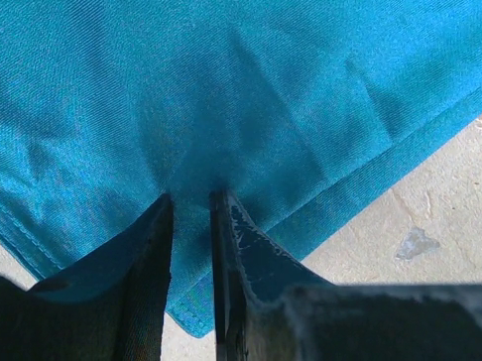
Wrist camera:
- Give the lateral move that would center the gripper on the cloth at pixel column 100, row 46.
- 2.7cm left.
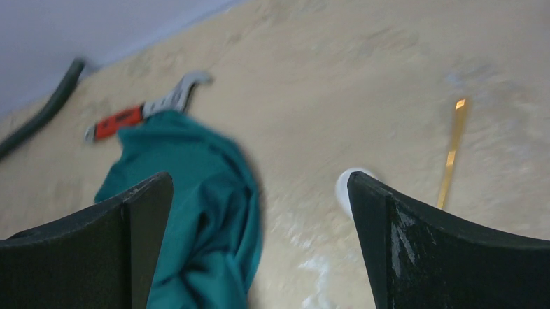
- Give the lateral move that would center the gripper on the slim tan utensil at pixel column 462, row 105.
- 21.1cm right.
